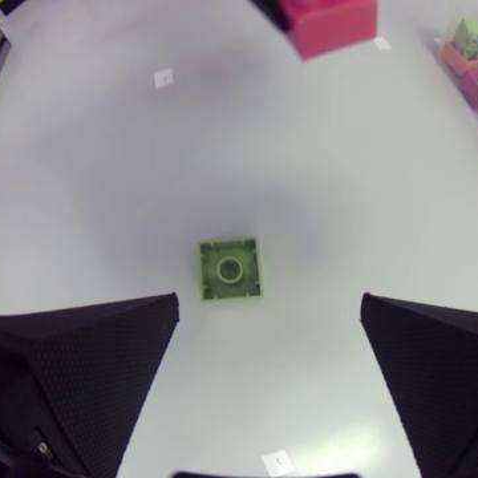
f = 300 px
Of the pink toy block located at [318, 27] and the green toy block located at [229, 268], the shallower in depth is the pink toy block.
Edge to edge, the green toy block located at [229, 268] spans 3.0 centimeters.
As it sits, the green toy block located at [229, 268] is 2.2 centimeters tall.
